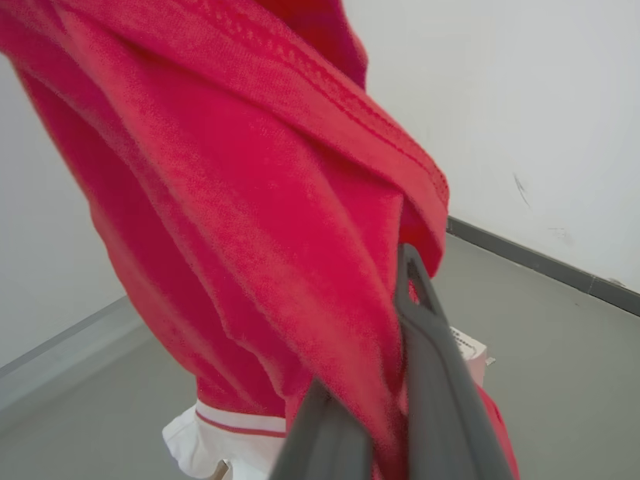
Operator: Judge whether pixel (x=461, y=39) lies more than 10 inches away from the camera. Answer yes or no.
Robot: yes
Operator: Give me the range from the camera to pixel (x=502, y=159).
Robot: 25.5 inches
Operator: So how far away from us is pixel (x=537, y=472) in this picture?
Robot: 18.1 inches
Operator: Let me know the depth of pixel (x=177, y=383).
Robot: 27.3 inches
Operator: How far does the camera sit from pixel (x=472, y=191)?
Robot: 29.2 inches
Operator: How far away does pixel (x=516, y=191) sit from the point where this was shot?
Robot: 26.0 inches
